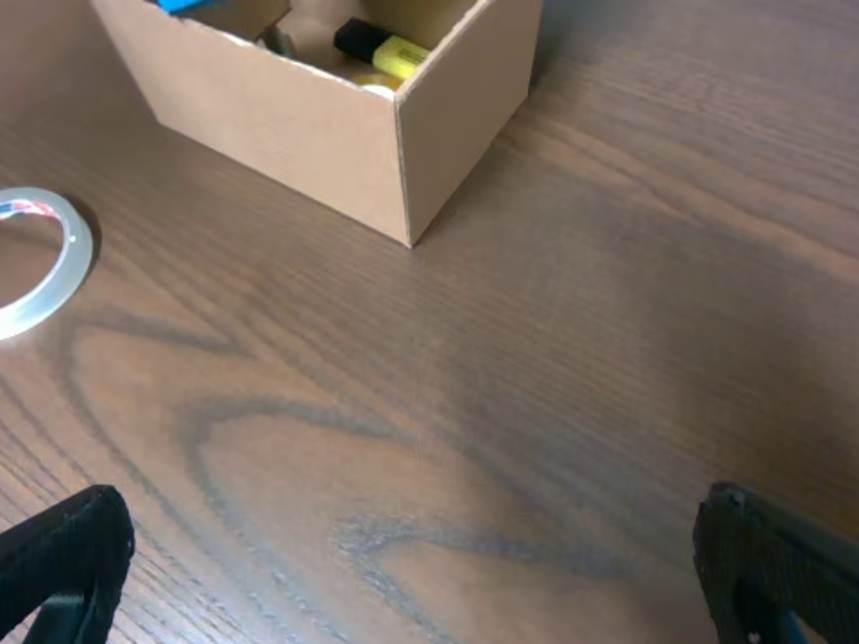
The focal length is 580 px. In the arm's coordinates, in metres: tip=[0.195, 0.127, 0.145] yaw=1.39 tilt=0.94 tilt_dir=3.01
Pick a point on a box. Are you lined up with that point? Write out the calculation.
Box: pixel (374, 152)
Going straight down, the gripper lands at: (436, 599)
Offset right in the picture ≈ -0.023 m
Offset up in the picture ≈ 0.175 m
Picture right, in the arm's axes = (cos(yaw), sin(yaw)) = (cos(1.39), sin(1.39)) = (0.180, 0.984)
Picture up, in the arm's axes = (-sin(yaw), cos(yaw)) = (-0.984, 0.180)
Move = offset right × picture right + offset up × picture up = -0.023 × (0.180, 0.984) + 0.175 × (-0.984, 0.180) = (-0.176, 0.009) m
Goal = tip + move = (0.195, 0.127) + (-0.176, 0.009) = (0.019, 0.136) m
Distance to move = √((-0.176)² + 0.009²) = 0.176 m
Lined up (within 0.02 m)? 0.176 ≥ 0.02, so no
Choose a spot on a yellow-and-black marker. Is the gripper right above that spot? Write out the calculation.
Yellow-and-black marker: pixel (364, 42)
Going straight down, the gripper lands at: (436, 599)
Offset right in the picture ≈ -0.041 m
Offset up in the picture ≈ 0.325 m
Picture right, in the arm's axes = (cos(yaw), sin(yaw)) = (cos(1.39), sin(1.39)) = (0.180, 0.984)
Picture up, in the arm's axes = (-sin(yaw), cos(yaw)) = (-0.984, 0.180)
Move = offset right × picture right + offset up × picture up = -0.041 × (0.180, 0.984) + 0.325 × (-0.984, 0.180) = (-0.327, 0.018) m
Goal = tip + move = (0.195, 0.127) + (-0.327, 0.018) = (-0.132, 0.145) m
Distance to move = √((-0.327)² + 0.018²) = 0.327 m
Lined up (within 0.02 m)? 0.327 ≥ 0.02, so no
